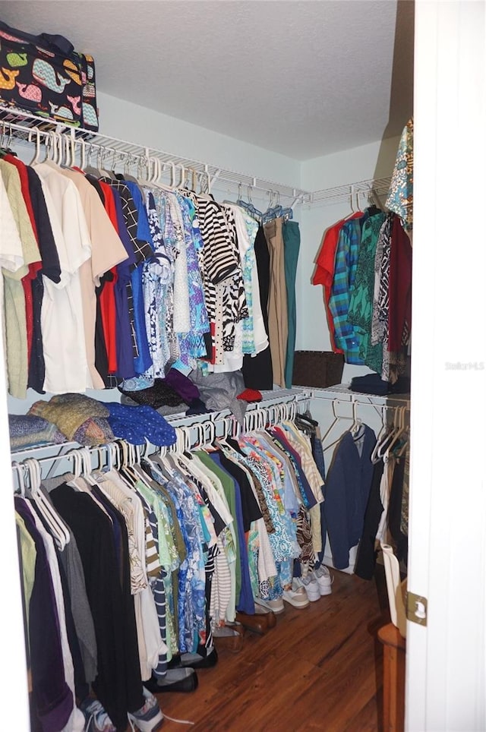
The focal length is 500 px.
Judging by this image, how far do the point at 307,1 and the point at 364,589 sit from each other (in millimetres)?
2817

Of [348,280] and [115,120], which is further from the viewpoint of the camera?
[348,280]

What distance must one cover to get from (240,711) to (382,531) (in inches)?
41.2

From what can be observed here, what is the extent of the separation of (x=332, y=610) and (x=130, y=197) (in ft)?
7.55

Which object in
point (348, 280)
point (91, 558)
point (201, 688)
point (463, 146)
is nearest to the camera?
point (463, 146)

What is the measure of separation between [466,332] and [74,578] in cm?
151

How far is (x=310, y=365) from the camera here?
2.98 meters

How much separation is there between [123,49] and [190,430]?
162 cm

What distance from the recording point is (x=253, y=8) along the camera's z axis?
1.61m

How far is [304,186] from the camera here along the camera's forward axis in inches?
129

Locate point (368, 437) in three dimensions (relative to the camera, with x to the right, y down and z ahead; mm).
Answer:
(720, 411, 2867)

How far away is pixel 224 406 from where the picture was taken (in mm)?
2463

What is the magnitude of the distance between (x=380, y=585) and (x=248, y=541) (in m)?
1.02

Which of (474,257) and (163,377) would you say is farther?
(163,377)

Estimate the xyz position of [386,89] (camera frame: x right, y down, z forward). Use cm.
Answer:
(64, -123, 223)

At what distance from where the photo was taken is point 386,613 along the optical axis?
2623mm

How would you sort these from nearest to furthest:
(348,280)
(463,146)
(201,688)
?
(463,146) → (201,688) → (348,280)

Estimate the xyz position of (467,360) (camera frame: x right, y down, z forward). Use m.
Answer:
(0.35, -0.01, 0.77)

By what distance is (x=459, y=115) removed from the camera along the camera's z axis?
75cm

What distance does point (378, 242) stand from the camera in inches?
97.5

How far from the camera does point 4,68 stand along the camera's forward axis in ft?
5.33

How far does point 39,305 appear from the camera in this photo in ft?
5.37

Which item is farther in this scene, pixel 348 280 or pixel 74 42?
pixel 348 280
